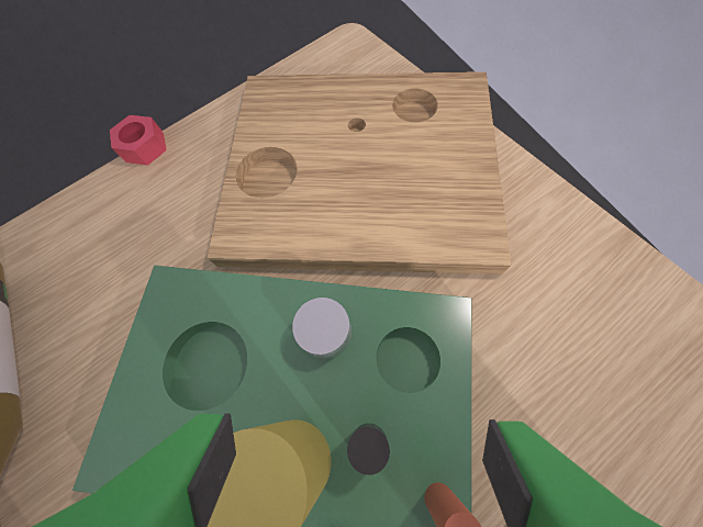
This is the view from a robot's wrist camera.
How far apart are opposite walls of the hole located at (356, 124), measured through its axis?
1.3 cm.
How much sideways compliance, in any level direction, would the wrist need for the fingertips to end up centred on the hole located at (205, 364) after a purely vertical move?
9.2 cm.
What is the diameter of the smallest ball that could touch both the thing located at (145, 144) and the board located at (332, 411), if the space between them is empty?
9.8 cm.
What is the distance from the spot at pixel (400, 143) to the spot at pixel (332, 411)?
17.8 cm.
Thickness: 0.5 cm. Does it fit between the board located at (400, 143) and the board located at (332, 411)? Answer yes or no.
Yes.
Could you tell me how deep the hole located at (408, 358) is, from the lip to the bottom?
1.3 cm.
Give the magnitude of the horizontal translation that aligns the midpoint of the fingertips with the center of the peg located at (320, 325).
4.9 cm.
